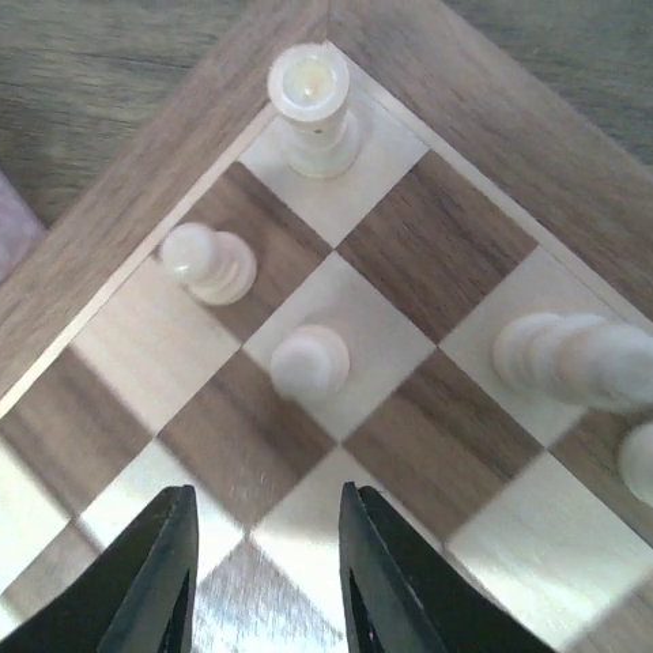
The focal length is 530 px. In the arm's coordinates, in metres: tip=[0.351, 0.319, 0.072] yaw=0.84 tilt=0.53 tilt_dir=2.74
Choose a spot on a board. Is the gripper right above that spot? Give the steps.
Board: at (404, 252)
Spot straight below the gripper: (286, 486)
Offset right in the image ≈ 0.026 m
Offset up in the image ≈ 0.052 m
Image right, in the arm's axes = (cos(yaw), sin(yaw)) = (cos(0.84), sin(0.84)) = (0.667, 0.745)
Image up, in the arm's axes = (-sin(yaw), cos(yaw)) = (-0.745, 0.667)
Move = offset right × image right + offset up × image up = 0.026 × (0.667, 0.745) + 0.052 × (-0.745, 0.667) = (-0.021, 0.054) m
Goal = tip + move = (0.351, 0.319) + (-0.021, 0.054) = (0.330, 0.373) m
Length of the move = √((-0.021)² + 0.054²) = 0.058 m
Lined up (within 0.02 m)? 0.058 ≥ 0.02, so no
